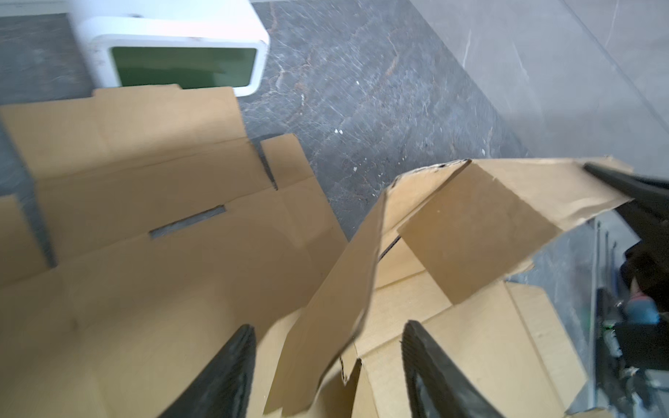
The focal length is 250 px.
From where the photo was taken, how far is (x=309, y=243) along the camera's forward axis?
24.6 centimetres

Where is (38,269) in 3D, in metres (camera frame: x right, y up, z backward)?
(-0.187, -0.036, -0.153)

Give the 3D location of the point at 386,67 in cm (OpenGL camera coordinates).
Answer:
(9.2, 23.6, -43.0)

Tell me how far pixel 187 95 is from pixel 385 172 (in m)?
0.237

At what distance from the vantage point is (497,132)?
54.4 cm

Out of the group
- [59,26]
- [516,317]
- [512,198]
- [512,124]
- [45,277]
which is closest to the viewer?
[512,198]

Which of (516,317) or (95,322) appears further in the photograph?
(516,317)

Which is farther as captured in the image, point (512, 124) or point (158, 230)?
point (512, 124)

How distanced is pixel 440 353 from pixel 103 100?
0.823ft

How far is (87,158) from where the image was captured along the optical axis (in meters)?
0.178

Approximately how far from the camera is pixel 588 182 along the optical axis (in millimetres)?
172

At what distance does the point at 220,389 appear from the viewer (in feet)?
0.241

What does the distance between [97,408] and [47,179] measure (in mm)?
145

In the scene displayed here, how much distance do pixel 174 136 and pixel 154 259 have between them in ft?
0.322

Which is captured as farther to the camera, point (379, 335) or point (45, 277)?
point (379, 335)

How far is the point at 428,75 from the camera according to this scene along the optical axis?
0.493m

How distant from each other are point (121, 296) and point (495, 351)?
0.383 m

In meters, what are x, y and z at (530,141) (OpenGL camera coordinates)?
(0.485, 0.158, -0.609)

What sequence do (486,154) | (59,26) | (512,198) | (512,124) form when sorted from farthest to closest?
(512,124)
(486,154)
(59,26)
(512,198)

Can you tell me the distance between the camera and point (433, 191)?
12.7 cm

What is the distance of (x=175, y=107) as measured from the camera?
204mm

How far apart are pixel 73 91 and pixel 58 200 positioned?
92 millimetres

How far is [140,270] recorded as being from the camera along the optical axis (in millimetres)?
177
